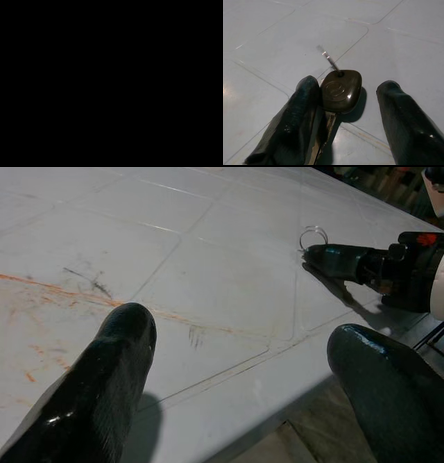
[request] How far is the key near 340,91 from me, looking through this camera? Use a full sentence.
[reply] In camera coordinates, the key near 340,91 has a depth of 9.8 centimetres.
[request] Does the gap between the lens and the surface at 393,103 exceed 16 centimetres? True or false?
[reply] false
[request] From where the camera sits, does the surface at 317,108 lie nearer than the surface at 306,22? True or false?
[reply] true
